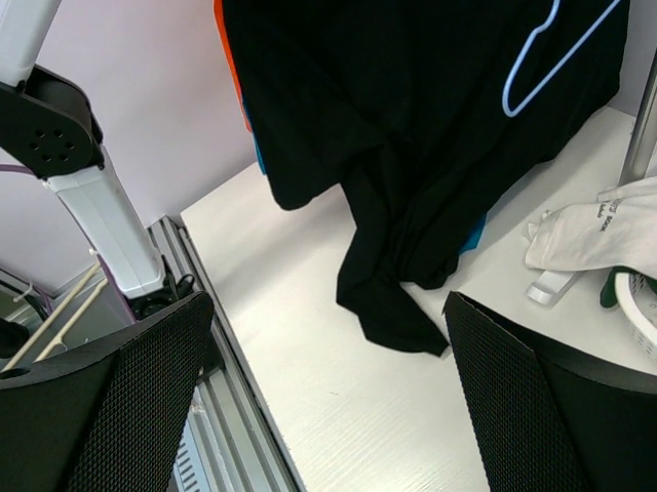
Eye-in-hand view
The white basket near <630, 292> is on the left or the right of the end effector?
right
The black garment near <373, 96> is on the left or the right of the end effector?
right
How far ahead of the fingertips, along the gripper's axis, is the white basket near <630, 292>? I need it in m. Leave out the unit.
0.136
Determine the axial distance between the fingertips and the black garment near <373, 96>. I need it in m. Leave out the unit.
0.370
